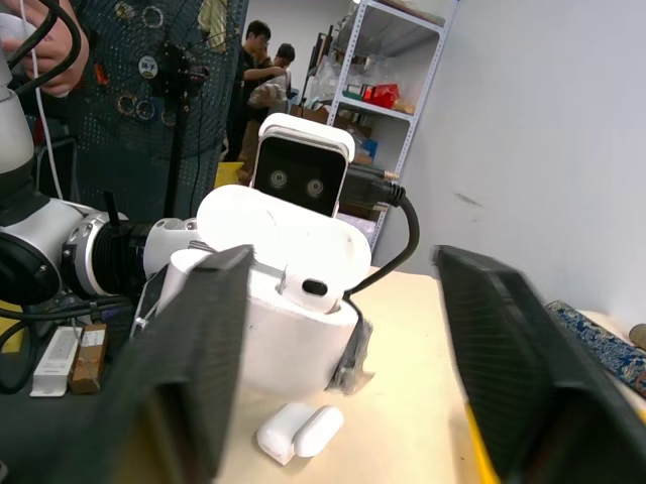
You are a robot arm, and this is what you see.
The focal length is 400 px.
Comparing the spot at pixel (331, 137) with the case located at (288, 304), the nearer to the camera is the case located at (288, 304).
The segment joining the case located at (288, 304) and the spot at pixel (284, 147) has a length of 8.7 centimeters.
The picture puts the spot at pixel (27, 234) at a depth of 26.6 centimeters.
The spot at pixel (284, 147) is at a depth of 18.6 centimeters.
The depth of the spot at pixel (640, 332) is 76.2 centimeters.
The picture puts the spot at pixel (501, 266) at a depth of 7.9 centimeters.
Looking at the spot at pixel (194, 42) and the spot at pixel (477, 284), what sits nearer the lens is the spot at pixel (477, 284).
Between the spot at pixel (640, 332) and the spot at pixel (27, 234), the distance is 97.7 centimeters.
